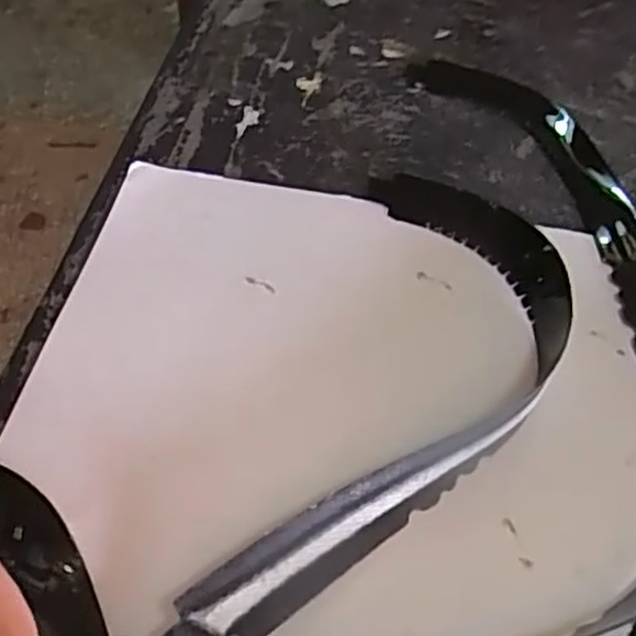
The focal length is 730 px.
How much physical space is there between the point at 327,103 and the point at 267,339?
11.3 centimetres

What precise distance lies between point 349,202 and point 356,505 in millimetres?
112

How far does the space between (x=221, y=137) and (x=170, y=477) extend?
0.136 m

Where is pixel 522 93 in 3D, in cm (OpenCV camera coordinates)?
(8.2, -9.1, 29.2)

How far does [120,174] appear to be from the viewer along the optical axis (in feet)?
0.864

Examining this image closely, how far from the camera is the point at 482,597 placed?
180mm

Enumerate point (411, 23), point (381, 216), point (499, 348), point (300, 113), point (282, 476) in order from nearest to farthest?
1. point (282, 476)
2. point (499, 348)
3. point (381, 216)
4. point (300, 113)
5. point (411, 23)

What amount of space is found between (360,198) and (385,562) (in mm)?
124

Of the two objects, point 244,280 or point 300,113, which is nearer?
point 244,280

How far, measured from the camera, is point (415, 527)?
0.189 meters

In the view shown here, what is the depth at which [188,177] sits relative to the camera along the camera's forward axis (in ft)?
0.851

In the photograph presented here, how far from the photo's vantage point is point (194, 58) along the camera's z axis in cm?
30.2

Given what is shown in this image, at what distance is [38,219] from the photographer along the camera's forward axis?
129.0 centimetres

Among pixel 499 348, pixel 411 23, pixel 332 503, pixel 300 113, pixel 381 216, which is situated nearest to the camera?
pixel 332 503

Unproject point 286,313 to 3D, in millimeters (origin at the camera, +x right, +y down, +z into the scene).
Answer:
(-10, -1, 230)

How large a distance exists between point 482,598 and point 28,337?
14.9cm

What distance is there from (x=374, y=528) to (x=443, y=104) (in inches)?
6.90

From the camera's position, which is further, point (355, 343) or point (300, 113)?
point (300, 113)

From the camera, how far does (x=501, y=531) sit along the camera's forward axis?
0.190 m

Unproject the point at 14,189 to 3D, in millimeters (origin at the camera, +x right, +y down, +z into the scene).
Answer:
(-560, -237, 1334)

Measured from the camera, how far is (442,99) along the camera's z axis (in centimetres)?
28.9

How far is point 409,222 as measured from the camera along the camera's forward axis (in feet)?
0.815

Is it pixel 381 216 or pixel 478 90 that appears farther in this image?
pixel 478 90
